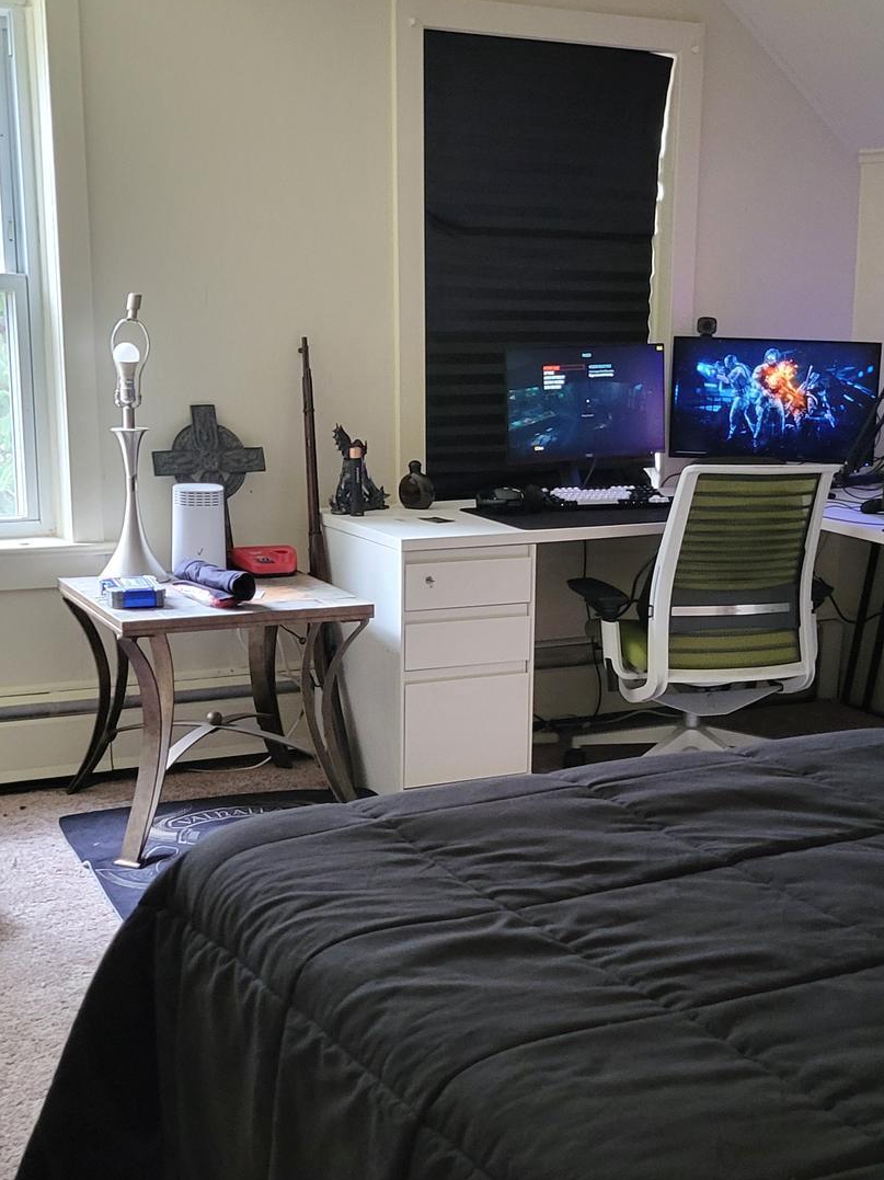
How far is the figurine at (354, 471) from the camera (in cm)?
523.6
